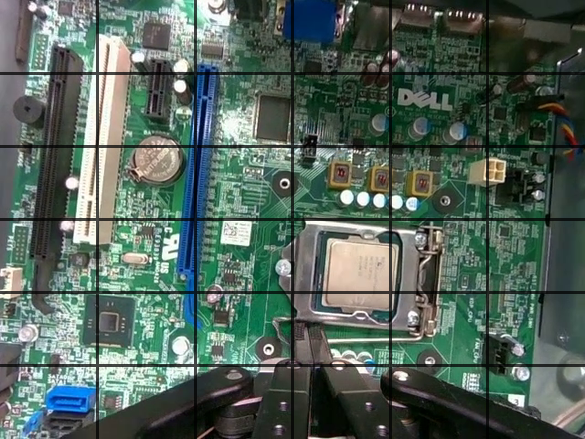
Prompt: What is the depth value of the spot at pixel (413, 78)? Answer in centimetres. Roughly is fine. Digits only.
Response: 17

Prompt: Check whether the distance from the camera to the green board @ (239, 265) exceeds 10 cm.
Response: Yes.

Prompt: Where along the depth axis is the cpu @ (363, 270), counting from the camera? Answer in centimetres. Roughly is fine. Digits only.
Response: 16

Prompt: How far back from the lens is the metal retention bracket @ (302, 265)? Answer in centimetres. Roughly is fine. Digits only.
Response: 16

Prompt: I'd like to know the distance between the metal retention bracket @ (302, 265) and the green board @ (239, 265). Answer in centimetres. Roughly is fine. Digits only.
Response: 3

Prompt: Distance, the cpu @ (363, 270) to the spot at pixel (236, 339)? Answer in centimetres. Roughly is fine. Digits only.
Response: 6

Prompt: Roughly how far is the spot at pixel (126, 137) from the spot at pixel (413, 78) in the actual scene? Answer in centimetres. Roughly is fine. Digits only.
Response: 14

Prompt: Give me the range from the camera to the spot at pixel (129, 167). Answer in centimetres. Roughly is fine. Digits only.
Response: 16

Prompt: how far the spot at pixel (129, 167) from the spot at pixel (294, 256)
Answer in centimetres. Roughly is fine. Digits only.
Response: 8

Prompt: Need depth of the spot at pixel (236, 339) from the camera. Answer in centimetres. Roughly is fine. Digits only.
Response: 16

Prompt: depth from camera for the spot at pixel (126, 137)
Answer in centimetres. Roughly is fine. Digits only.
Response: 16

